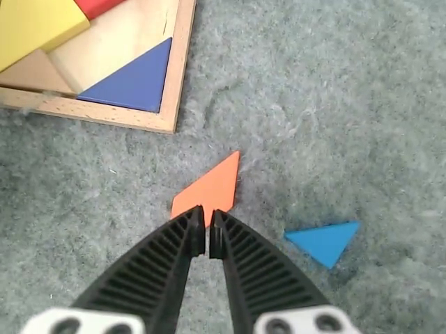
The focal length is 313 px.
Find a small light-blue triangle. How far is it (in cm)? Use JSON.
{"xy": [322, 240], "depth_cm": 19.2}
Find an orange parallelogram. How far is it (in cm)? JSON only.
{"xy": [210, 188], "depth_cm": 18.5}
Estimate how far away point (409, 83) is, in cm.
21.6
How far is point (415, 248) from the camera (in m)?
0.203
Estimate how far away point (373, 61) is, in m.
0.215
